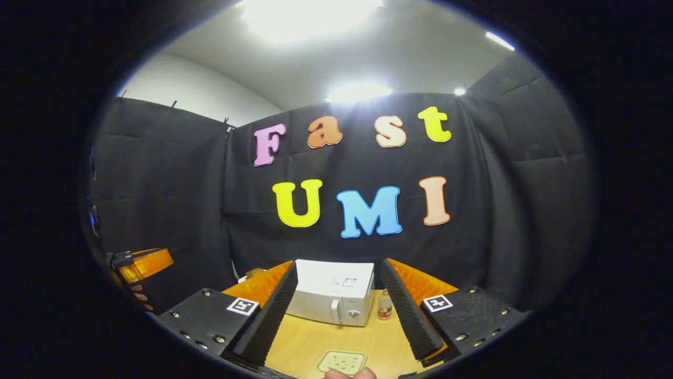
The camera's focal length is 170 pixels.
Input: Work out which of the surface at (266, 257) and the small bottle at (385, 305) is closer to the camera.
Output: the small bottle at (385, 305)
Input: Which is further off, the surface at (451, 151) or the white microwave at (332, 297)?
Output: the surface at (451, 151)
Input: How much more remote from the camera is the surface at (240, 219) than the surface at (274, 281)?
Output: about 989 millimetres
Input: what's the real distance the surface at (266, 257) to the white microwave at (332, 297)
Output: about 768 millimetres
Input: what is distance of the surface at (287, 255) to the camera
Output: about 1038 millimetres
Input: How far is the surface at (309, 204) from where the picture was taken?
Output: about 1011 millimetres
